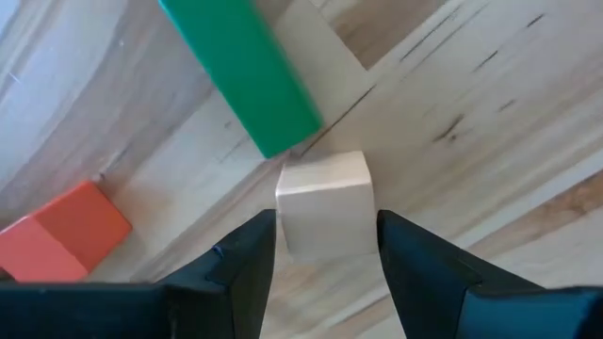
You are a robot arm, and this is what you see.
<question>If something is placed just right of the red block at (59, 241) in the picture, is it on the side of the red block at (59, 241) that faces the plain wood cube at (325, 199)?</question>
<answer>Yes</answer>
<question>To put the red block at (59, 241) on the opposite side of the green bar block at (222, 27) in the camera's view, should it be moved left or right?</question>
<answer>Right</answer>
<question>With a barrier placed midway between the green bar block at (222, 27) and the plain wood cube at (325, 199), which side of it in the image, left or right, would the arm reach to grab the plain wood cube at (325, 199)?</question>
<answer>Right</answer>
